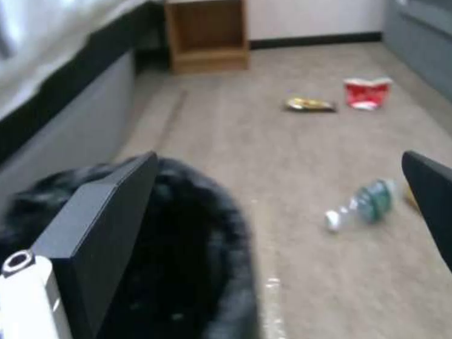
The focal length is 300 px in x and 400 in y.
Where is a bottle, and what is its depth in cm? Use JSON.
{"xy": [371, 203], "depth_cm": 65.4}
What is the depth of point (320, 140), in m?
0.99
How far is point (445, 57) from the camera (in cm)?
113.6
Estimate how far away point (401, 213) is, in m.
0.70
